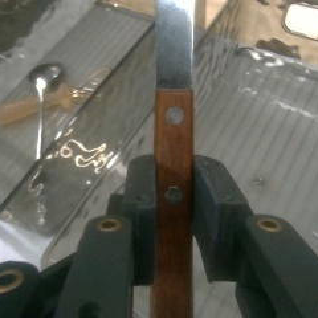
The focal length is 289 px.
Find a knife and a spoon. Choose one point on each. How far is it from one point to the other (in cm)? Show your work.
Knife: pixel (173, 139), depth ≈ 8.5 cm
Spoon: pixel (41, 99), depth ≈ 28.2 cm
Offset in the image plane ≈ 12.3 cm
Depth offset = 28.2 - 8.5 = 19.7 cm
Straight-line distance = sqrt(offset in the image plane^2 + depth offset^2) = sqrt(12.3^2 + 19.7^2) = 23.2 cm
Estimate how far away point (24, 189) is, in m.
0.178
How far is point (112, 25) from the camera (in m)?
0.334
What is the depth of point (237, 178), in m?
0.232
